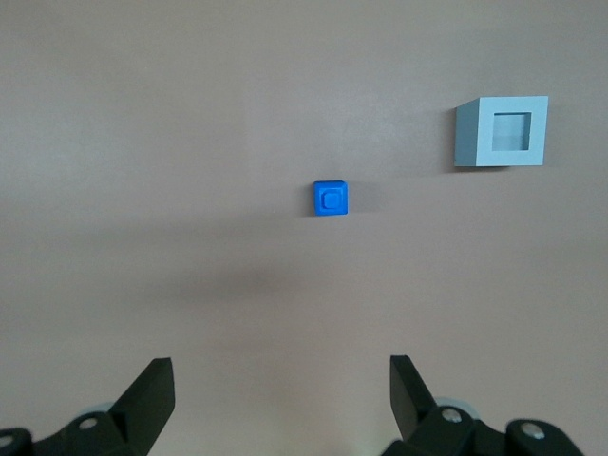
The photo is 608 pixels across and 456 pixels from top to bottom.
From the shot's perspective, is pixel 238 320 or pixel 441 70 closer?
pixel 441 70

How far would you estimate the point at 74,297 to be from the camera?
0.616 metres

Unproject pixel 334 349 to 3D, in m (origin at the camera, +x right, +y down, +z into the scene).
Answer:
(0.045, 0.206, 0.624)

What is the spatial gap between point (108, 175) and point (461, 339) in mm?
641

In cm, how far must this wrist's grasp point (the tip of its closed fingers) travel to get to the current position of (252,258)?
45.4

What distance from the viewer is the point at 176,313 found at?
0.618m

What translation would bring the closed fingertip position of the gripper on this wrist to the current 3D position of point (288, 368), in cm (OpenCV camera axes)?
(-2.5, 18.8, 47.7)

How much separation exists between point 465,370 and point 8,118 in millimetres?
854

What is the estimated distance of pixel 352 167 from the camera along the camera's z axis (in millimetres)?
574

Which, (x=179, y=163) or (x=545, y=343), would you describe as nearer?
(x=179, y=163)

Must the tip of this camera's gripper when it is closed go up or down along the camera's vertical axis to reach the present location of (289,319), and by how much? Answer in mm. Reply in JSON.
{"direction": "down", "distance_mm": 100}

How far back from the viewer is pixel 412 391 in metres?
0.110

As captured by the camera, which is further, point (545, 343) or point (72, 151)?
point (545, 343)

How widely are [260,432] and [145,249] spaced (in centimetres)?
38.3

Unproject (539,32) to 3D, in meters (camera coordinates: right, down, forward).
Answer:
(0.342, -0.291, 0.537)

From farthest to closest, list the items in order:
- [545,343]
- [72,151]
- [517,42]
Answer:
1. [545,343]
2. [72,151]
3. [517,42]

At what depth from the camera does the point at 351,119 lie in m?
0.562

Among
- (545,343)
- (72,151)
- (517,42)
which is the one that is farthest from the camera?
(545,343)

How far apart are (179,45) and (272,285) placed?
0.399 m

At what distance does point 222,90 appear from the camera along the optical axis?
1.829 ft

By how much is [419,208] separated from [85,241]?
21.53 inches

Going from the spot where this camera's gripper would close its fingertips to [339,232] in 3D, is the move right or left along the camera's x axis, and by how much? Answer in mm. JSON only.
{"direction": "right", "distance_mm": 60}

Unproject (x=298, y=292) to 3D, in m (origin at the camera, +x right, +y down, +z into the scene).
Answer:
(-0.016, 0.106, 0.609)

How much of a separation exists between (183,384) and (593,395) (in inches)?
28.15

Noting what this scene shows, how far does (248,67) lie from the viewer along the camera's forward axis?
551 millimetres

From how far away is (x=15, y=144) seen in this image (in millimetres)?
576

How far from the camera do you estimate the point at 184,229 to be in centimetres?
59.4
